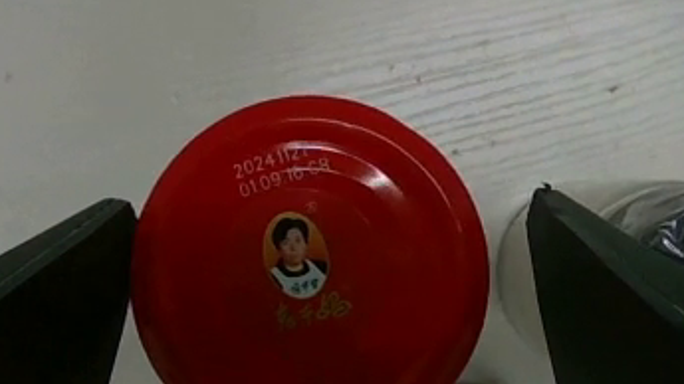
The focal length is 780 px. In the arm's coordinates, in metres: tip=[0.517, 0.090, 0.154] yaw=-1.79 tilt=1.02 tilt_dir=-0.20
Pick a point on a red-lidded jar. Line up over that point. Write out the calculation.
Red-lidded jar: pixel (310, 264)
Spot straight below the gripper: (330, 214)
Gap right in the picture ~ -0.004 m
Gap up in the picture ~ -0.009 m
Picture right, in the arm's axes = (cos(yaw), sin(yaw)) = (cos(-1.79), sin(-1.79)) = (-0.217, -0.976)
Picture up, in the arm's axes = (-sin(yaw), cos(yaw)) = (0.976, -0.217)
Move = gap right * picture right + gap up * picture up = -0.004 * (-0.217, -0.976) + (-0.009) * (0.976, -0.217) = (-0.008, 0.006) m
New position = tip + move = (0.517, 0.090) + (-0.008, 0.006) = (0.509, 0.096) m
Distance to move = sqrt((-0.008)**2 + 0.006**2) = 0.010 m
Lined up before moving (within 0.02 m)? 0.010 < 0.02, so yes
